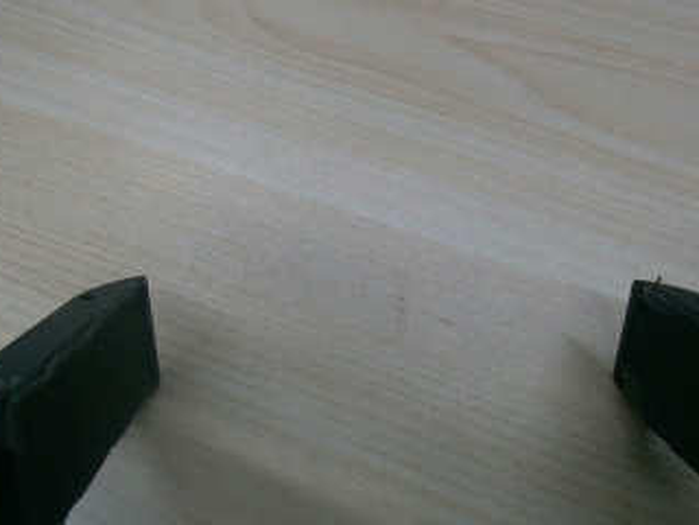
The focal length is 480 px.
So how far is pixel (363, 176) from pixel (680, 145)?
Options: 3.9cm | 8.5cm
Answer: 8.5cm
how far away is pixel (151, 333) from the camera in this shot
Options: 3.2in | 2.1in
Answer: 3.2in
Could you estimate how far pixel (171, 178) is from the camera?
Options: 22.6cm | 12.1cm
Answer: 12.1cm
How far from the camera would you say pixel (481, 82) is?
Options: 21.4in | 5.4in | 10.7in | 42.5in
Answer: 5.4in
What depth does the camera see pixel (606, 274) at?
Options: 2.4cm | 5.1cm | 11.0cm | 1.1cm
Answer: 11.0cm
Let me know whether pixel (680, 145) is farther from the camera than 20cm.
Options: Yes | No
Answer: No
